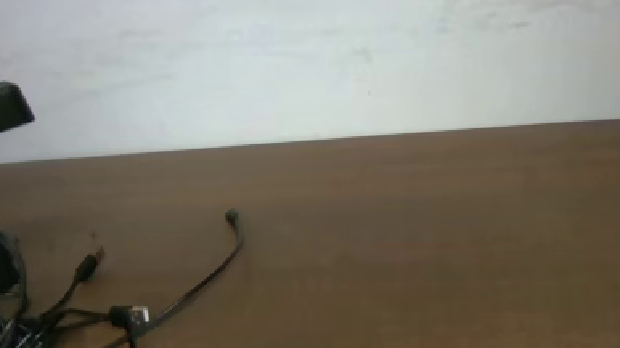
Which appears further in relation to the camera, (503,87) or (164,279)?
(503,87)

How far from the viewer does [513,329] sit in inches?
12.37

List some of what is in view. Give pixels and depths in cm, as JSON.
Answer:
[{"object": "white wall", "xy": [378, 15], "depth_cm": 56.7}]

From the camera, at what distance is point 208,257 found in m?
0.455

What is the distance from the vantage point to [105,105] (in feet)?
2.255

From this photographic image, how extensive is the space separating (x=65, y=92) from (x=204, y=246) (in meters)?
0.343

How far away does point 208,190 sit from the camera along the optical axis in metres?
0.577

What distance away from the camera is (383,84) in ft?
1.975

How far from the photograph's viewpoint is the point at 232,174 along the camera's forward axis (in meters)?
0.601

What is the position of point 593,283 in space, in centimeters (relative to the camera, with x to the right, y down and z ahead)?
(19.6, 7.5, 33.6)

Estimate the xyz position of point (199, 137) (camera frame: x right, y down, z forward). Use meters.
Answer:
(-0.136, -0.045, 0.682)

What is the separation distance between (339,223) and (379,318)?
13.2 cm

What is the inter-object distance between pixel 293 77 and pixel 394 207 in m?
0.226

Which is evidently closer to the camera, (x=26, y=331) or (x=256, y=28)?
(x=26, y=331)

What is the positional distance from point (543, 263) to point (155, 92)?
496 mm

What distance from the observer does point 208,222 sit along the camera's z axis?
51.1 cm

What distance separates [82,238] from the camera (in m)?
0.529

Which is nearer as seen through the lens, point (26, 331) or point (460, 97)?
point (26, 331)
